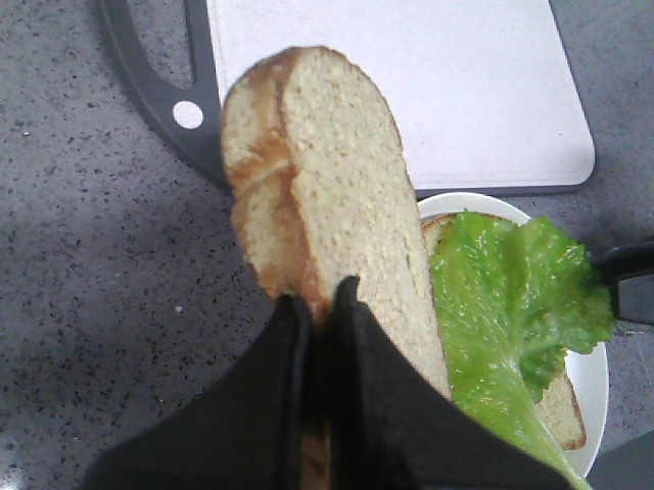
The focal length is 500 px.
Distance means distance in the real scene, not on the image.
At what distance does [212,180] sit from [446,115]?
17.5cm

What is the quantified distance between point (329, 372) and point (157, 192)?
17.0cm

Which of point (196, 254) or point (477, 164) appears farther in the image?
point (477, 164)

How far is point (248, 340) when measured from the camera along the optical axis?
9.79 inches

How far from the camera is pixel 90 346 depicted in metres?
0.218

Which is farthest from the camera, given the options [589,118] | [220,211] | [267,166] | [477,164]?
[589,118]

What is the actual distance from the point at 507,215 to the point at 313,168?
22.6 cm

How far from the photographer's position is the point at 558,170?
38.1 cm

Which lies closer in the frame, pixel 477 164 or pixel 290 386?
pixel 290 386

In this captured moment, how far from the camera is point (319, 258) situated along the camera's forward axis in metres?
0.117

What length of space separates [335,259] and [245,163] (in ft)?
0.109

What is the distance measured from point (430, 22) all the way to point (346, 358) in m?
0.331

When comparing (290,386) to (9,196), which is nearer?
(290,386)

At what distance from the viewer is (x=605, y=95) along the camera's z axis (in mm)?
451

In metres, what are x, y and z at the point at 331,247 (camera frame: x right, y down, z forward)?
(0.001, 0.006, 0.123)

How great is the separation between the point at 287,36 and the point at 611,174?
0.293 meters

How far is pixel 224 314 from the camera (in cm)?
24.7

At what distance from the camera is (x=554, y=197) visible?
38.1 centimetres

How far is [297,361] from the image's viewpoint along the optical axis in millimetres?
91

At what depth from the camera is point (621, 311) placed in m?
0.275

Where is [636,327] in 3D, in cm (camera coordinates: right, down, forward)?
(17.9, 6.1, 29.4)

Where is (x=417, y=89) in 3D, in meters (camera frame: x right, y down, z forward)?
(0.062, -0.091, 0.345)

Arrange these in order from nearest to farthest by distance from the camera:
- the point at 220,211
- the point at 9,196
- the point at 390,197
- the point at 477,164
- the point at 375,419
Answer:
the point at 375,419 → the point at 390,197 → the point at 9,196 → the point at 220,211 → the point at 477,164
